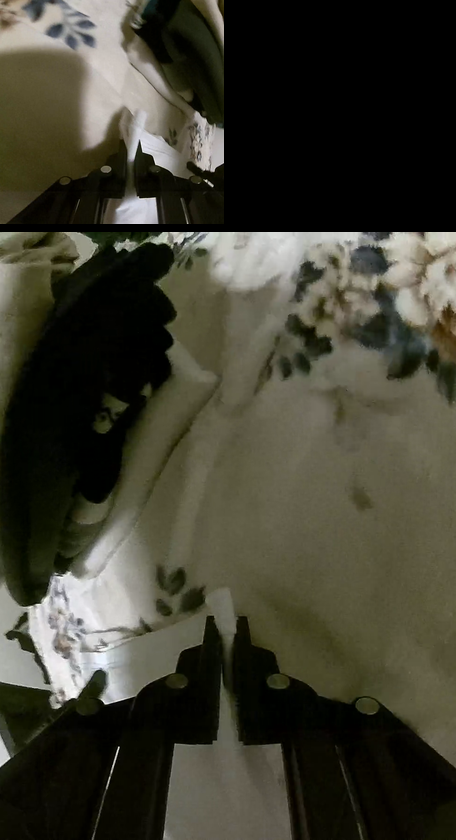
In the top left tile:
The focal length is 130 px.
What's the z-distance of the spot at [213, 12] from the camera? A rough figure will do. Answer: Approximately 8 cm.
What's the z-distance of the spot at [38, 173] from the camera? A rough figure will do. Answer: Approximately 8 cm.
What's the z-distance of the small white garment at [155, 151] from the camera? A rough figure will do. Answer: Approximately 17 cm.
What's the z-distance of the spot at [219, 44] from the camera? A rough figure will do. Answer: Approximately 10 cm.
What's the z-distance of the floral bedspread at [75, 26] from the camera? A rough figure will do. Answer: Approximately 10 cm.
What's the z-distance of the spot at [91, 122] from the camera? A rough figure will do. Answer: Approximately 11 cm.
